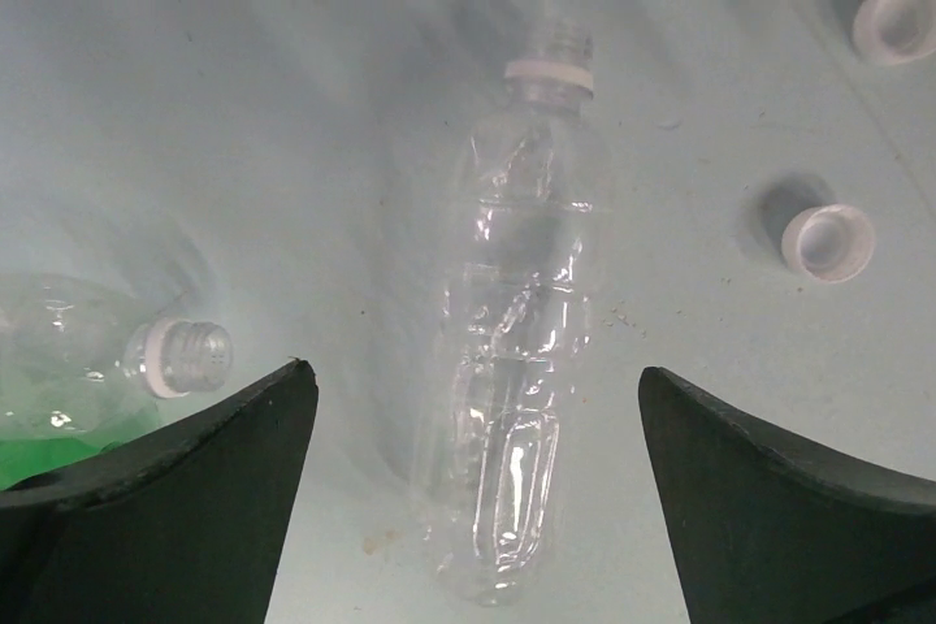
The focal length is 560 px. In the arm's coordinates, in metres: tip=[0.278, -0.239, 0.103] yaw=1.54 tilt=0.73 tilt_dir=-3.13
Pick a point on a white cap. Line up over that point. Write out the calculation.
White cap: at (828, 241)
Where the gripper would land: (483, 320)
Error right in the picture ~ 0.143 m
Error up in the picture ~ 0.034 m
Picture right, in the arm's axes = (cos(yaw), sin(yaw)) = (cos(1.54), sin(1.54)) = (0.031, 1.000)
Picture up, in the arm's axes = (-sin(yaw), cos(yaw)) = (-1.000, 0.031)
Move = error right * picture right + error up * picture up = 0.143 * (0.031, 1.000) + 0.034 * (-1.000, 0.031) = (-0.030, 0.144) m
Target = tip + move = (0.278, -0.239) + (-0.030, 0.144) = (0.248, -0.095) m
Length of the move = sqrt((-0.030)**2 + 0.144**2) = 0.147 m
Lined up before the move (within 0.02 m)? 0.147 >= 0.02, so no
